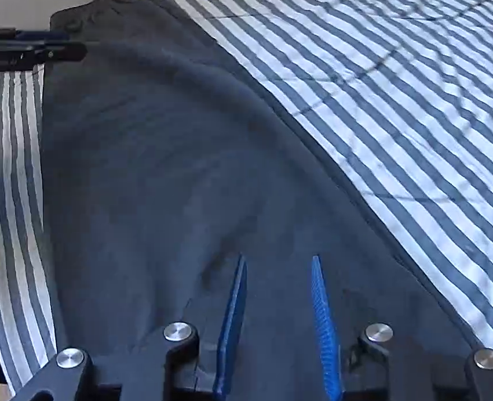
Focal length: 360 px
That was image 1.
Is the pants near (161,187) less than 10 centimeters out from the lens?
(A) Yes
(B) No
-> B
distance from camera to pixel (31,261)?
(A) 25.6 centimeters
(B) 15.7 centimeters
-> A
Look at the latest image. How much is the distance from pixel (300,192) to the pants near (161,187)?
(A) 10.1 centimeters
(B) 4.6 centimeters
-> A
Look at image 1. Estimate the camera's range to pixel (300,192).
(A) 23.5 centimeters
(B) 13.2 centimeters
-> A
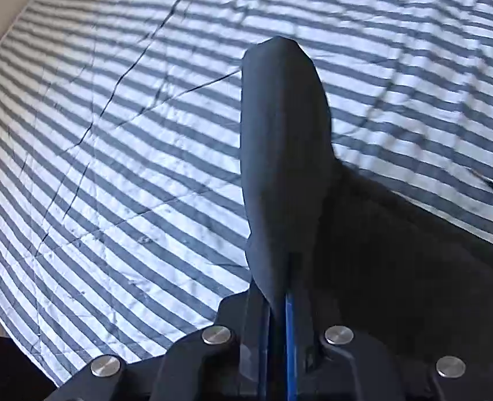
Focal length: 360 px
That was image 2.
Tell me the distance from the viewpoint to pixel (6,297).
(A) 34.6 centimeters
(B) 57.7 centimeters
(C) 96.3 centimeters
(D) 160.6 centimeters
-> A
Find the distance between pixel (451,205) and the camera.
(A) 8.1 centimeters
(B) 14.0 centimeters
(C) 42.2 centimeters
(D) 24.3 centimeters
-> D
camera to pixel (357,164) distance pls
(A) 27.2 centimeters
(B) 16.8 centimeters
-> A
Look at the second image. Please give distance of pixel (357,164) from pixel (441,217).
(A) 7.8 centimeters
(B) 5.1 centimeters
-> A
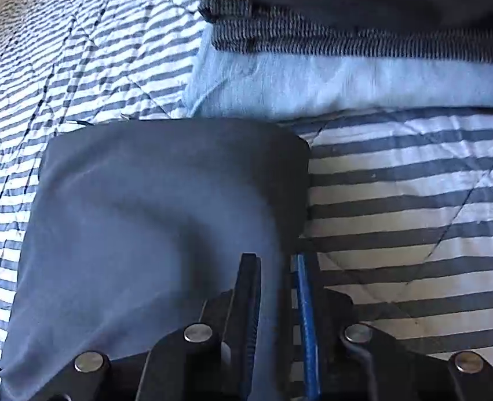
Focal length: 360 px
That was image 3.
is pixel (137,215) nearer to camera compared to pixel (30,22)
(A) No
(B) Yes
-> B
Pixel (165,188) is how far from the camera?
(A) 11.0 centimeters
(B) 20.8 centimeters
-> B
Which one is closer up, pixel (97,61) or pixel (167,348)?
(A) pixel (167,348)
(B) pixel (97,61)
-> A
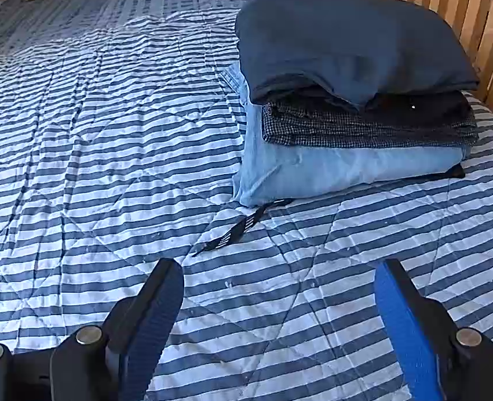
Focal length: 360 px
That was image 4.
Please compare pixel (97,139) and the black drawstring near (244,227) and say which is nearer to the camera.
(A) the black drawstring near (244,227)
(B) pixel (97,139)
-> A
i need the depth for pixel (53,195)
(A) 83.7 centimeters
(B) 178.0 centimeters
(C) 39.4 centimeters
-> C
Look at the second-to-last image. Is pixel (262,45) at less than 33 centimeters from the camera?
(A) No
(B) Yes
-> B
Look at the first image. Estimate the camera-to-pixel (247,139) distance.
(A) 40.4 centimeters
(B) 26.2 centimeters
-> B
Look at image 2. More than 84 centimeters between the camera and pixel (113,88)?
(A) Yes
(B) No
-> B
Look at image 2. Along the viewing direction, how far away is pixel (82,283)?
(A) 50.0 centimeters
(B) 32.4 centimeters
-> B
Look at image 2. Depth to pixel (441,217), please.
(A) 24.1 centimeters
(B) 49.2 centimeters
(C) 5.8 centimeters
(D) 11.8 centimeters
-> A
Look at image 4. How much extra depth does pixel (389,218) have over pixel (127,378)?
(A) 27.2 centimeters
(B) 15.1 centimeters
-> A
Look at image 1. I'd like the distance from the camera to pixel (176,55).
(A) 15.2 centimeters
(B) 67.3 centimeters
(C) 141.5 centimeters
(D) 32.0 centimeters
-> D
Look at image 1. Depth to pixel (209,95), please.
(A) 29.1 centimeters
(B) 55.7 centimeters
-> A
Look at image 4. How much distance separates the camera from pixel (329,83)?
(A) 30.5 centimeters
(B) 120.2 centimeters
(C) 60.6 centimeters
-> A
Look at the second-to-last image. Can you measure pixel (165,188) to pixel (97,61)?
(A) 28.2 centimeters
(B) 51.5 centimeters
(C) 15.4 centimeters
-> A
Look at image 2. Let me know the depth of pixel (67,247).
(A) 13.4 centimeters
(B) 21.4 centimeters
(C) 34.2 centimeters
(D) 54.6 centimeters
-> C
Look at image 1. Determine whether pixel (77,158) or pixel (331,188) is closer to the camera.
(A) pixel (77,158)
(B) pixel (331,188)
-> B
